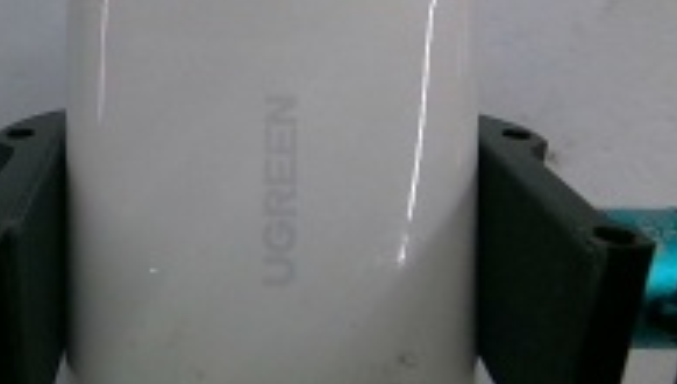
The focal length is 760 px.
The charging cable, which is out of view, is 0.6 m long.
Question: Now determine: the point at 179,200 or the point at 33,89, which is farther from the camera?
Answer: The point at 33,89 sits farther back.

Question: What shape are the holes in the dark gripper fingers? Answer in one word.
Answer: Round

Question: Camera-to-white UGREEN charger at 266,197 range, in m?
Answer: The camera is 0.092 m from the white UGREEN charger at 266,197.

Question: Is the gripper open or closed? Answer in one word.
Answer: Open

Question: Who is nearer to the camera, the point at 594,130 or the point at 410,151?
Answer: The point at 410,151, by the look of it.

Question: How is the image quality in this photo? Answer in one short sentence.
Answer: The image is somewhat blurry and grainy, with bright glare on the glossy white surface.

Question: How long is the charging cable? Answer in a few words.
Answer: 0.6 m long

